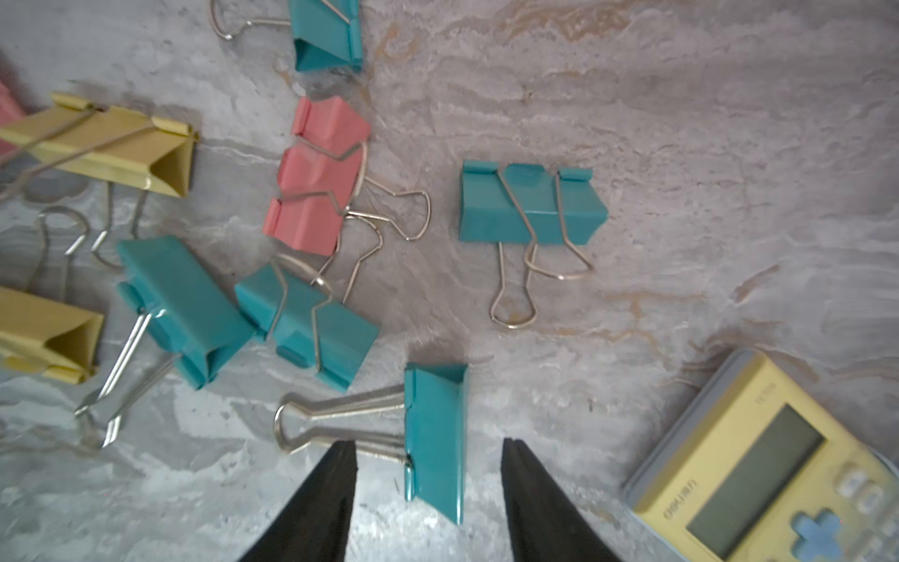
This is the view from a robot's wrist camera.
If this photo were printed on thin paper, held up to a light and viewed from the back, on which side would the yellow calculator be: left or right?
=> left
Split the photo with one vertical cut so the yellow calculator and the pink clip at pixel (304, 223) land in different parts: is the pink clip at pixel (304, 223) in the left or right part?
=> left
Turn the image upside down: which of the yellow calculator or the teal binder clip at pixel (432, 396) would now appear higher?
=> the yellow calculator
